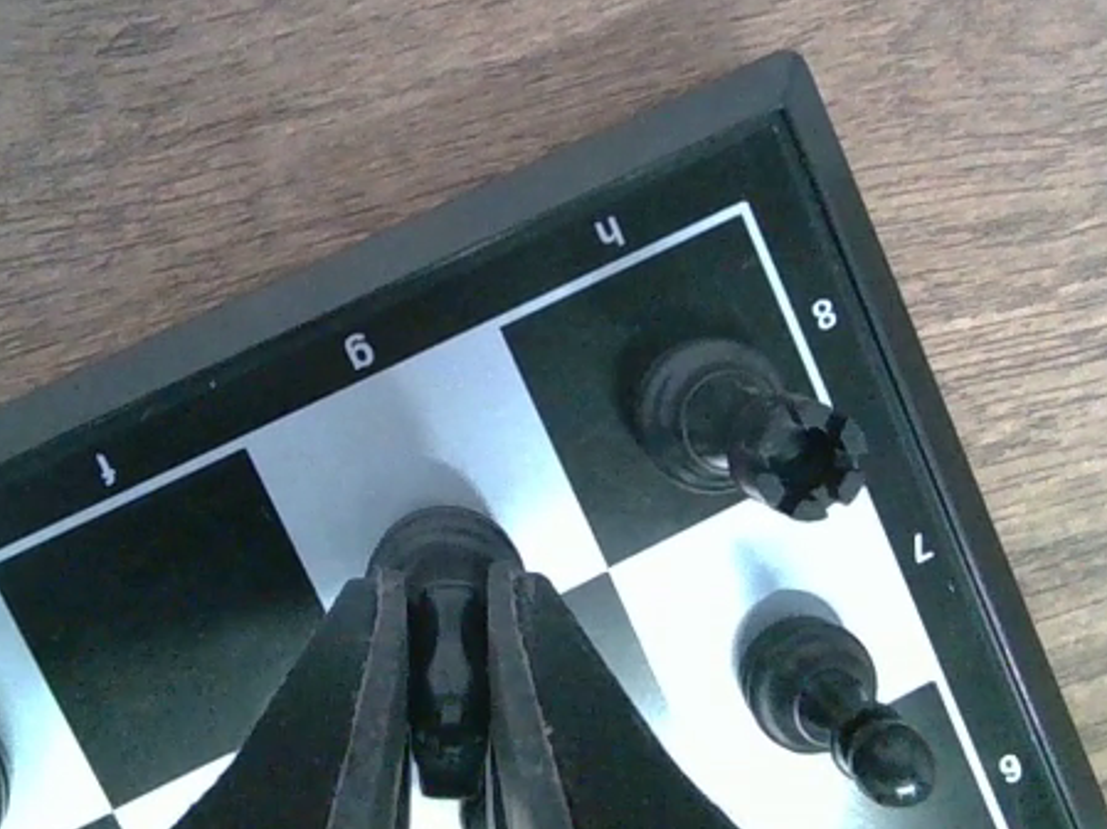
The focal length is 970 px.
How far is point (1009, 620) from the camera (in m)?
0.120
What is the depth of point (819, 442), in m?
0.089
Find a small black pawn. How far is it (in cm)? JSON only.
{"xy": [809, 679], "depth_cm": 11.0}
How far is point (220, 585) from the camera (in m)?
0.109
